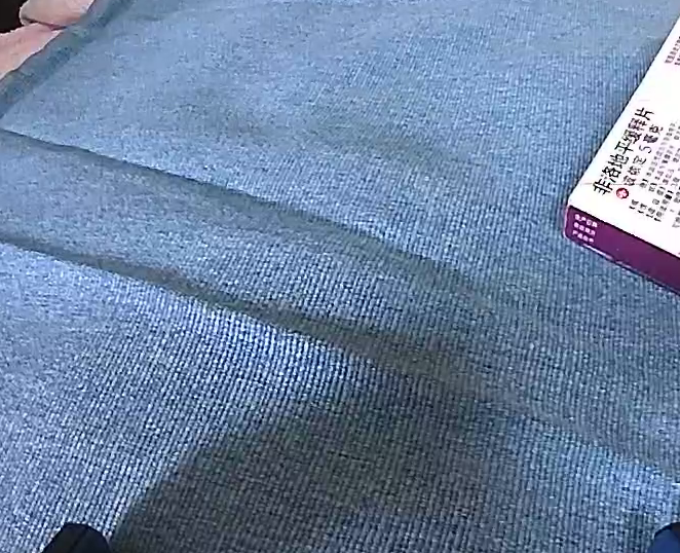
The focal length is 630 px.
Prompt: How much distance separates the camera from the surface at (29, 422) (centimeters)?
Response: 12.8 cm.

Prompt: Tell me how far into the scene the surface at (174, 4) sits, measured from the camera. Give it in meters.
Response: 0.315 m.

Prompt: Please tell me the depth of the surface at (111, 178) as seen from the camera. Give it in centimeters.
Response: 18.9 cm.

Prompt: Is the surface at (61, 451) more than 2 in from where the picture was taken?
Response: Yes.

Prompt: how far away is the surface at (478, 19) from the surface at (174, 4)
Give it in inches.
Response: 6.7 in.

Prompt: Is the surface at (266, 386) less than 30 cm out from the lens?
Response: Yes.

